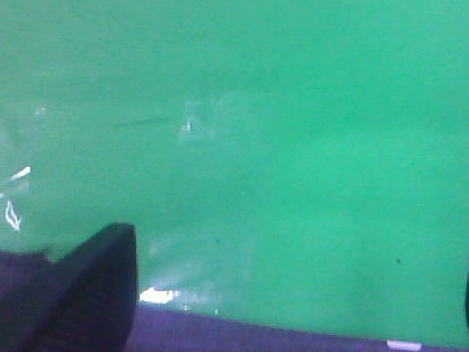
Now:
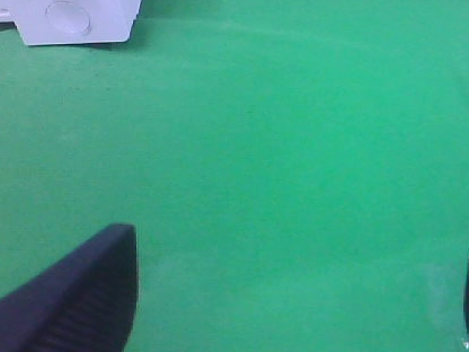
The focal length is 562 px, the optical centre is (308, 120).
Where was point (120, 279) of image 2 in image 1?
on the gripper
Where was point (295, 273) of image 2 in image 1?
[361, 133]
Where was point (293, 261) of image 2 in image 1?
[360, 120]
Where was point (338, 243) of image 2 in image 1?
[413, 108]
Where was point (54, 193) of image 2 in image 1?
[110, 0]
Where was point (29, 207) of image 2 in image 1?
[84, 11]
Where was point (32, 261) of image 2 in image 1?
[87, 72]
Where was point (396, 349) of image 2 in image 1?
[455, 230]
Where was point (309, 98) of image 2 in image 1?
out of view
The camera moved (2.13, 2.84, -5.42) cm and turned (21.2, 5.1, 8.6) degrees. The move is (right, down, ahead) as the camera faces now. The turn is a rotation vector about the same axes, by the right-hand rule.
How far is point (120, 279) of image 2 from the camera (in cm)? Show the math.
In image 1: it moves with the camera, so can't triangulate
Depth by eye ~ 10.4 cm
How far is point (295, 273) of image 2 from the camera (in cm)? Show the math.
In image 1: (361, 133)
Lens distortion: small
Corrected for the turn = (361, 133) rotated by (-21.2, -5.1, -8.6) degrees = (331, 347)
Shift in y = 347 - 273 = 74 px
Pixels from centre = 347 - 120 = 227 px
Depth = (focal length * move down - pixels from centre * move ahead) / shift = (562 * 2.84 - 227 * (-5.42)) / 74 = (1596.08 - (-1230.34)) / 74 = 2826.42 / 74 = 38.2 cm
